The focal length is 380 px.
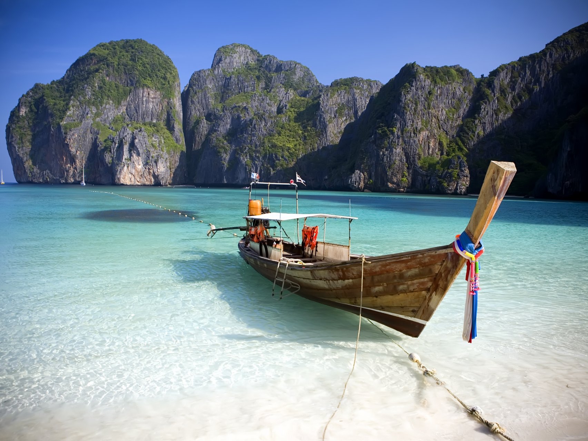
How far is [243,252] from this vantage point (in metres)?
12.2

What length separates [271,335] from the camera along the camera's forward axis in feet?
24.5

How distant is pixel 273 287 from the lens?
10.1 meters

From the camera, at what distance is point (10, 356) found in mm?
6699

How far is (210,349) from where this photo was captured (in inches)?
271

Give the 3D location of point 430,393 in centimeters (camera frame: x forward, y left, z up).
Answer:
(537, -195, -247)

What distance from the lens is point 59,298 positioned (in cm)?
988

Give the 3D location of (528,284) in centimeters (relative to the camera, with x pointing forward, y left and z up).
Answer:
(1115, -699, -191)

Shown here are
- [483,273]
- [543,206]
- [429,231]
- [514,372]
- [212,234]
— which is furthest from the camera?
[543,206]

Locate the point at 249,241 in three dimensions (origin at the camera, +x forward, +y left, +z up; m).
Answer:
(12.87, 1.49, -0.72)

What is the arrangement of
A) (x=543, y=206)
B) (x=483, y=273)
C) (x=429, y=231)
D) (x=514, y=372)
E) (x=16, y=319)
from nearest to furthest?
(x=514, y=372) < (x=16, y=319) < (x=483, y=273) < (x=429, y=231) < (x=543, y=206)

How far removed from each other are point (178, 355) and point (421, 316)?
424 centimetres

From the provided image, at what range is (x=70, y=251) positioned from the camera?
15.8 metres

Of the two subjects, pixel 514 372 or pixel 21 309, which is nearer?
pixel 514 372

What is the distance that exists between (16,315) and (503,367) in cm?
994

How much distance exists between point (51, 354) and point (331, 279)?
520 cm

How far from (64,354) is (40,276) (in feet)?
21.1

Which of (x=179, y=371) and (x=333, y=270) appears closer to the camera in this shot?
(x=179, y=371)

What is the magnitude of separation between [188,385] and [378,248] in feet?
40.9

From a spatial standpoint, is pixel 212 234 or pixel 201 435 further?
pixel 212 234

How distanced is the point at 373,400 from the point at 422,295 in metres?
1.92

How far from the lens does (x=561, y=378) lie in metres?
5.78

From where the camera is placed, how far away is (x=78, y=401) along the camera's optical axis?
17.5 ft
